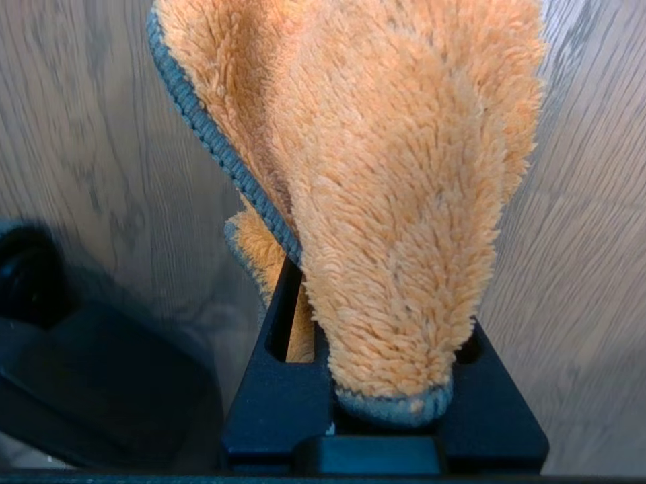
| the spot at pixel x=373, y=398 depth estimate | 3 inches |
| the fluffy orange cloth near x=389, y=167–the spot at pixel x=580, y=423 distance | 24 inches |
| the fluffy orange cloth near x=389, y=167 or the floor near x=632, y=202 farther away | the floor |
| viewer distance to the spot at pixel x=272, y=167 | 3 inches |
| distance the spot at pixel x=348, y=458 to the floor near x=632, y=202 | 17 inches |
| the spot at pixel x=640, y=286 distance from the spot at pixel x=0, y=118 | 26 inches |
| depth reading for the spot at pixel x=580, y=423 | 21 inches |
